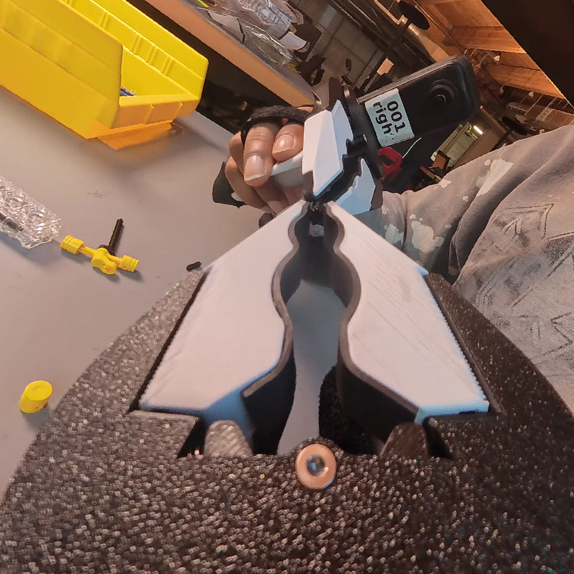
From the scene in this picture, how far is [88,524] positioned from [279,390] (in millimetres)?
34

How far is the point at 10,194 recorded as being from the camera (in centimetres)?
22.8

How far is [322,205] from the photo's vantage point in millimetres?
132

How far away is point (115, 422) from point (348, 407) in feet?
0.15

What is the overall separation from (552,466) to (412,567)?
29 mm

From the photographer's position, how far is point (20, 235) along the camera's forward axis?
0.23 m

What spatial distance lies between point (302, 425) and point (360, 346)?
0.19m

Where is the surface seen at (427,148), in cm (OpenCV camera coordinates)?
(57.3, -56.2, 129.8)

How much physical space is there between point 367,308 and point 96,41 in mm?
345

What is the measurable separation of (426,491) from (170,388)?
0.155 ft

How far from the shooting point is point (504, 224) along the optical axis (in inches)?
12.33

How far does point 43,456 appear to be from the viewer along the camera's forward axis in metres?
0.07

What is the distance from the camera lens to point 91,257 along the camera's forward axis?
25.3cm

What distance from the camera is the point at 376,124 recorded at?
0.869 ft

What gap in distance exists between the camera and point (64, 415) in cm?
7.0

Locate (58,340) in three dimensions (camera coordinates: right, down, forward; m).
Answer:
(-0.116, 0.025, 0.203)

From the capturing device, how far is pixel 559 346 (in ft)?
0.77

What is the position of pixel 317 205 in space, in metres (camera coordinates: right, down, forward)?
(0.013, -0.034, 0.136)
